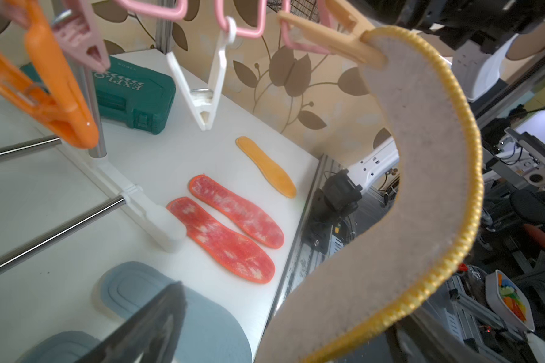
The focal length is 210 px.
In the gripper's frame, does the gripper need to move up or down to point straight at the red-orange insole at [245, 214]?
Down.
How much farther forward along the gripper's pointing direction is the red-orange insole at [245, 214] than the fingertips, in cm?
31.9 cm.
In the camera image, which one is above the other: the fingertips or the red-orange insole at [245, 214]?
The red-orange insole at [245, 214].
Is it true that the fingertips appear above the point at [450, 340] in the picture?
Yes.
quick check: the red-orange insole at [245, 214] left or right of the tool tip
Left.
